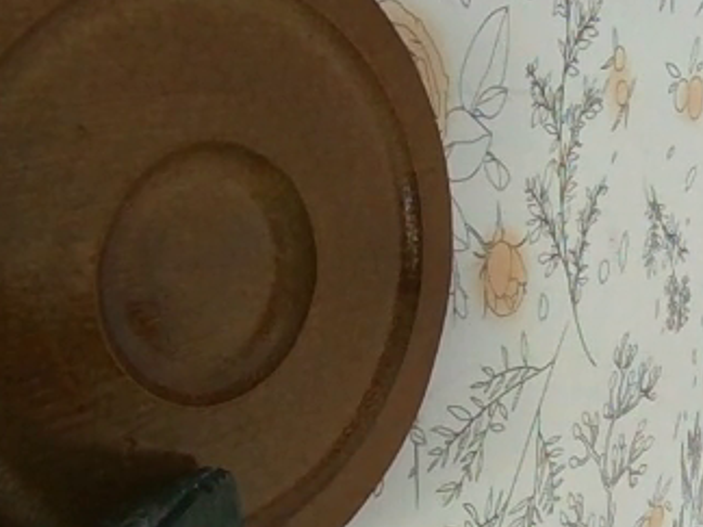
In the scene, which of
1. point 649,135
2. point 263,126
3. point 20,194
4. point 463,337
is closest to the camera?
point 20,194

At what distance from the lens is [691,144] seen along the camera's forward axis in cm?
28.2

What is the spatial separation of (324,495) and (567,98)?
0.386 ft

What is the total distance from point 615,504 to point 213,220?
0.181m

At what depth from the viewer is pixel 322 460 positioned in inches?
6.63

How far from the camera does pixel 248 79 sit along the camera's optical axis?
15.1 centimetres

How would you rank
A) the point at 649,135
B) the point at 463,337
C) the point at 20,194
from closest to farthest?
the point at 20,194, the point at 463,337, the point at 649,135

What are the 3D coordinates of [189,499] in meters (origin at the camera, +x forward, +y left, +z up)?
(0.130, 0.022, -0.032)

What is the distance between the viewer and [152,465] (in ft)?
0.473

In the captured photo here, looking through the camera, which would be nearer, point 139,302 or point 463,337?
point 139,302

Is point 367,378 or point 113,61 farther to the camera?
point 367,378

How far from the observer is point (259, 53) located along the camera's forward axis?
0.499ft

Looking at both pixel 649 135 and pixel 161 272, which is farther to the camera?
pixel 649 135

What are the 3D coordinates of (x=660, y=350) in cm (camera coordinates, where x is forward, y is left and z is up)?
(28.6, -9.8, -2.7)

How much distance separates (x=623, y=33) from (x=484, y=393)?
103mm

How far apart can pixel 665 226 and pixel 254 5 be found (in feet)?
0.560

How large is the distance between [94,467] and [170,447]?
13mm

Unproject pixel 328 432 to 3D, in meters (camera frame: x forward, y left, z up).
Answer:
(0.168, 0.004, -0.030)

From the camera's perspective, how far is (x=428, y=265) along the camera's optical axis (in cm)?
18.3

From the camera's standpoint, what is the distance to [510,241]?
0.221 metres

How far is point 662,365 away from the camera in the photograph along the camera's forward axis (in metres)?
0.289

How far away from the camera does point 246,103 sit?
15.2 cm

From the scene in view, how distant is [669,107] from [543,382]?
9.4cm
